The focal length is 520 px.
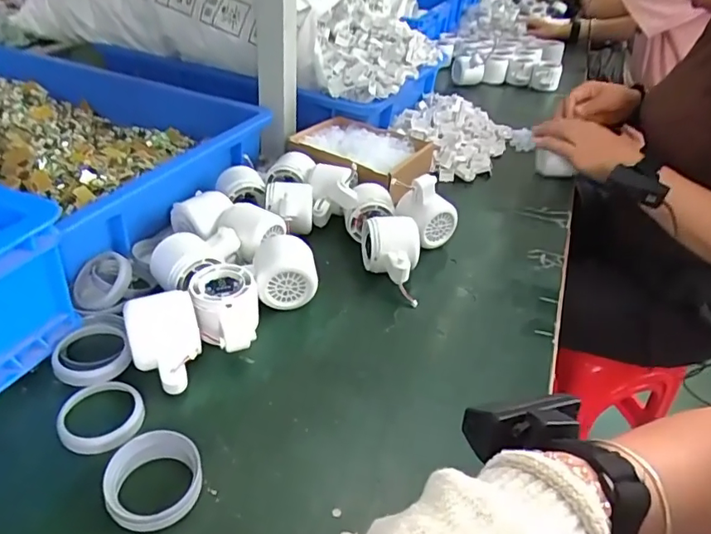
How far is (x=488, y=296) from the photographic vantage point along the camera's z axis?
1.780 ft

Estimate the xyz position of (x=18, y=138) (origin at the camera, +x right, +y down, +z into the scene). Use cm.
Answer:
(-43.4, -16.5, 67.1)

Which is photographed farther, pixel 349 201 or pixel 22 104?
pixel 22 104

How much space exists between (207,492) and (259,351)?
0.131m

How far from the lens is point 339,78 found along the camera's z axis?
791 millimetres

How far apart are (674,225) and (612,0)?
1653 mm

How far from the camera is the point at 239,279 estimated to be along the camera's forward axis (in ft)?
1.528

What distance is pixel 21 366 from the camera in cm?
40.8

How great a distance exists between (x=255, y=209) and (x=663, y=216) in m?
0.542

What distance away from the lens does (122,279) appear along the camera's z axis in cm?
48.9

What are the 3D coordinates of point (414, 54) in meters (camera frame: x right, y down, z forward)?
(0.109, -0.390, 0.957)

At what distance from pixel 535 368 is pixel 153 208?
0.422 metres

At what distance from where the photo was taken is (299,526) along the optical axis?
1.119 feet

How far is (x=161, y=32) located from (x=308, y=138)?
1.214 feet

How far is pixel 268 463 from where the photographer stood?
1.224ft

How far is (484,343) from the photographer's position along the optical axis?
0.487m

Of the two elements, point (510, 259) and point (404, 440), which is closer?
point (404, 440)

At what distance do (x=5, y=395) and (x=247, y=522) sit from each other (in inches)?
8.78

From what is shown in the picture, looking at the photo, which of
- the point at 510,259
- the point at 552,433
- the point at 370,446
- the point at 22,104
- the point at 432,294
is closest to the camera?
the point at 552,433

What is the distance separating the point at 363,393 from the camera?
43.6 centimetres

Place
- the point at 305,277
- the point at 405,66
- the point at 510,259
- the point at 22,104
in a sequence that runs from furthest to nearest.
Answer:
the point at 405,66 → the point at 22,104 → the point at 510,259 → the point at 305,277

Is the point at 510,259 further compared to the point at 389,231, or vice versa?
the point at 510,259

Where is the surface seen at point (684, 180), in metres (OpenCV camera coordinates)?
(0.448, -0.118, 0.709)
